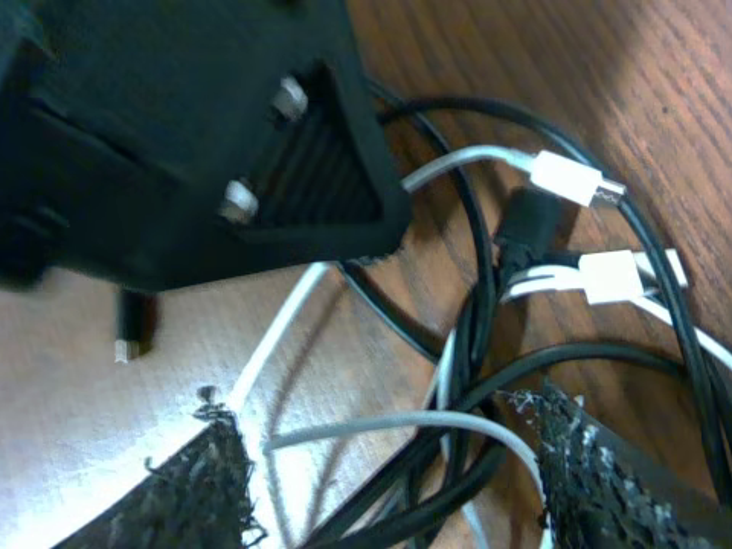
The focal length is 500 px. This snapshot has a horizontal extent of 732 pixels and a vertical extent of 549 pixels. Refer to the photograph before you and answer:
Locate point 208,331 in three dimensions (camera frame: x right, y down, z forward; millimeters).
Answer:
(-54, 20, 171)

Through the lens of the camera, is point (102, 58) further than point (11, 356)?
No

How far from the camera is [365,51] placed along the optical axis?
0.176 meters

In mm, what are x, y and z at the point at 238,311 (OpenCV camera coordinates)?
(-43, 13, 169)

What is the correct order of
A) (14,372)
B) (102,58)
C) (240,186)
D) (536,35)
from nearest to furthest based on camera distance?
(102,58), (240,186), (536,35), (14,372)

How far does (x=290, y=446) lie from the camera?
15.8 centimetres

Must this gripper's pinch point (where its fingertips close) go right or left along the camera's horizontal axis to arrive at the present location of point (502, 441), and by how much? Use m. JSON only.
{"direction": "right", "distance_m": 0.037}

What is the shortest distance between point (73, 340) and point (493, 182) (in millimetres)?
158

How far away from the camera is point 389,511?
14.7 centimetres

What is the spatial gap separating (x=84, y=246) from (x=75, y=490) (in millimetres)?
135

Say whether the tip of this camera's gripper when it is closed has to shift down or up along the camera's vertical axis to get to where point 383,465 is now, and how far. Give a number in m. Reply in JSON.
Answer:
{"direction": "down", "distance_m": 0.023}

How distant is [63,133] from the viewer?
2.65 inches

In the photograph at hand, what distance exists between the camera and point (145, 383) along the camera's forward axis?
0.564 feet

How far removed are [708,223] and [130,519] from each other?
0.161 meters

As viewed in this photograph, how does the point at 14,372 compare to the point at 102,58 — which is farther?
the point at 14,372

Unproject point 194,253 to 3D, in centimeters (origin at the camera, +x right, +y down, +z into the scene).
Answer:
(-3.1, -0.4, 9.1)

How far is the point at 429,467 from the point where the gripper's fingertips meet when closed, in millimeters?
61

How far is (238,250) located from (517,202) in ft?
0.297

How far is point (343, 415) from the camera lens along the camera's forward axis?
15.6 cm

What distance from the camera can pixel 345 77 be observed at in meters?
0.101

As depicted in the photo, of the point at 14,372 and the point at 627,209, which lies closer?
the point at 627,209

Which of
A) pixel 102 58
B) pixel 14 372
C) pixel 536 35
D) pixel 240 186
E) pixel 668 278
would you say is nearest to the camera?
pixel 102 58

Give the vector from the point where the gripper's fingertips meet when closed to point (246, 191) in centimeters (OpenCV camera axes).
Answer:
(-2.5, -5.0, 0.0)

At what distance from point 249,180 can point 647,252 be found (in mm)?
113

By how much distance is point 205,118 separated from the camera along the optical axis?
0.264 feet

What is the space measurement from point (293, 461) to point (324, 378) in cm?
2.7

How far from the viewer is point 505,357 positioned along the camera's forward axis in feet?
0.489
